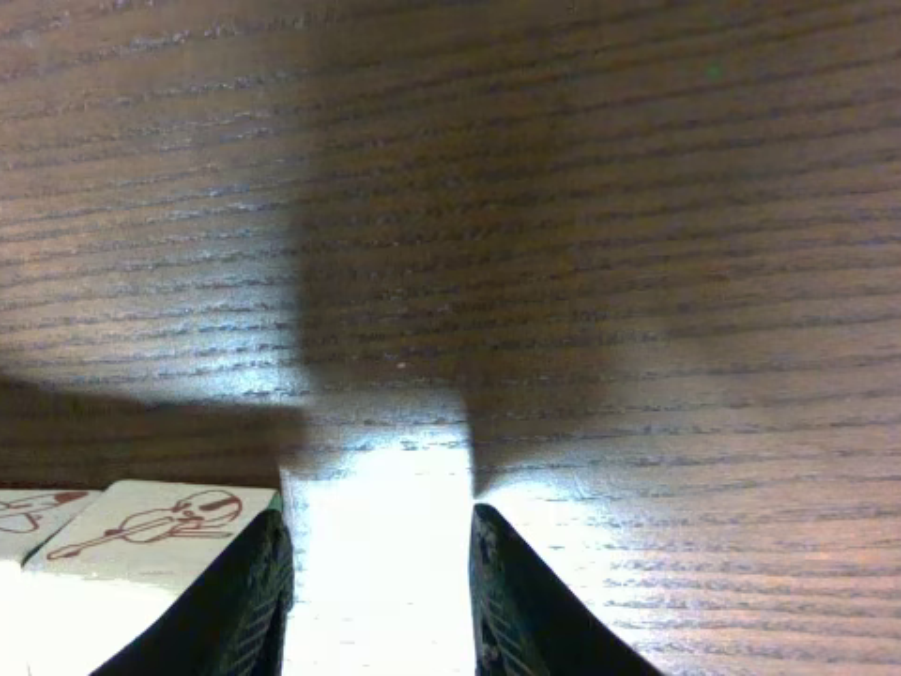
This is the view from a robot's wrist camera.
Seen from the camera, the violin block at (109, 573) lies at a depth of 9.0 centimetres.
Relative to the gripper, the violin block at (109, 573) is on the left.
